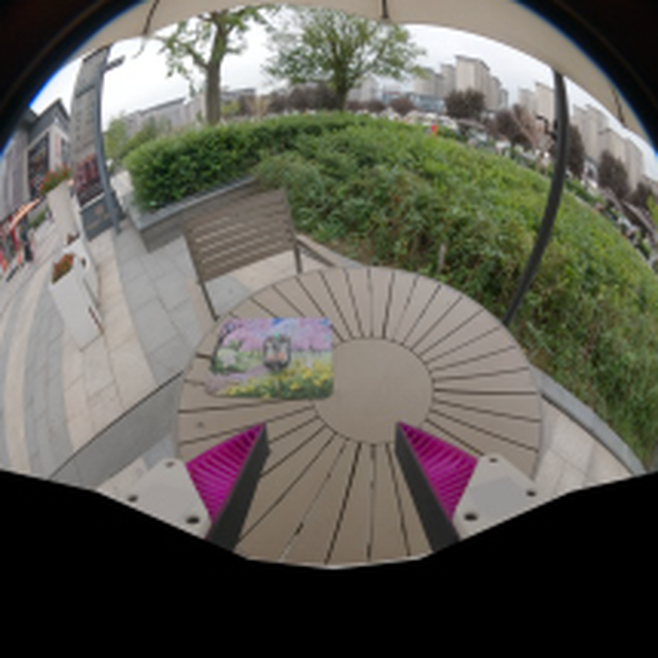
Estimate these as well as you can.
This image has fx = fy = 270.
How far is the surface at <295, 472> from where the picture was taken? Looks like 408 millimeters.
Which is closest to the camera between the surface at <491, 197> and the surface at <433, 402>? That's the surface at <433, 402>.
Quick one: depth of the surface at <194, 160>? That's 2487 millimeters.
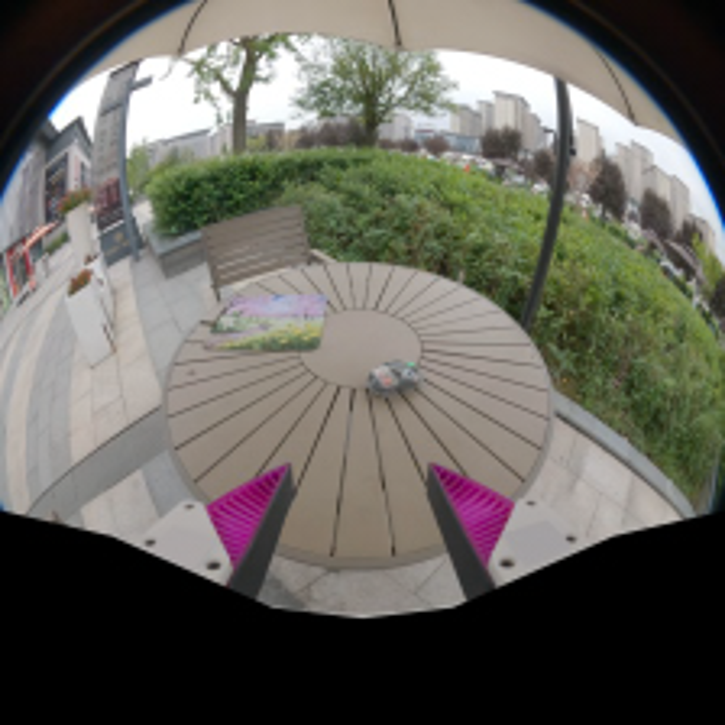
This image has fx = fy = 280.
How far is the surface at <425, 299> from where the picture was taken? Looks like 731 millimeters.
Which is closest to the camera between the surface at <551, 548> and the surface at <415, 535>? That's the surface at <551, 548>.
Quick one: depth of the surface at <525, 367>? That's 546 millimeters.
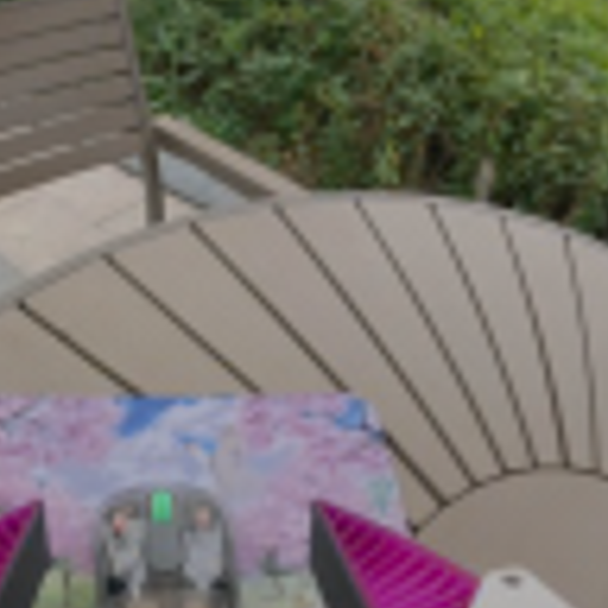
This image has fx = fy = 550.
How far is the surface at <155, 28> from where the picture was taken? Looks like 2039 millimeters.
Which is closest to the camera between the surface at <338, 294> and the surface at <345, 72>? That's the surface at <338, 294>.
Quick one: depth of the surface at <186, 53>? That's 2062 millimeters.
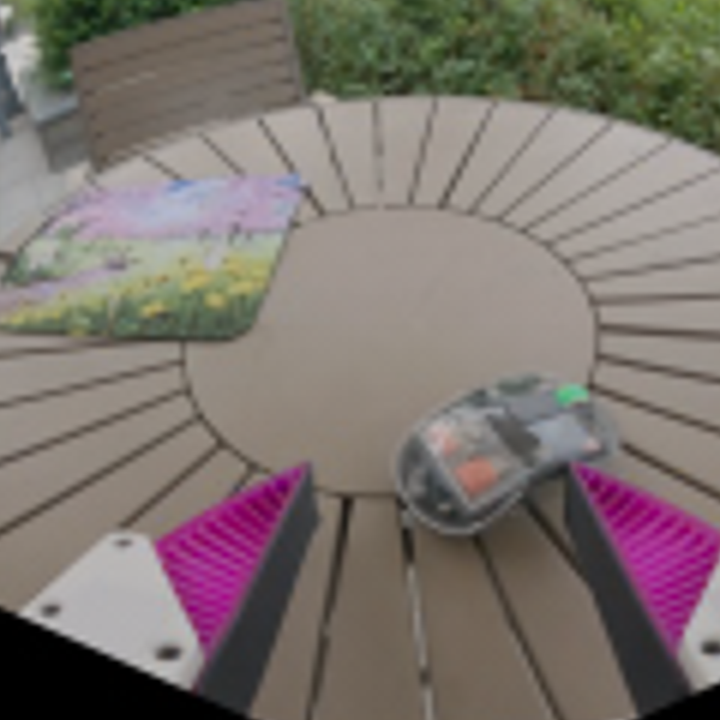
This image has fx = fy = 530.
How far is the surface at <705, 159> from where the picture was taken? Looks like 439 millimeters.
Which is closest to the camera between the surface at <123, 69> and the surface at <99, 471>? That's the surface at <99, 471>.
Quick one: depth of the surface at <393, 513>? That's 225 millimeters.
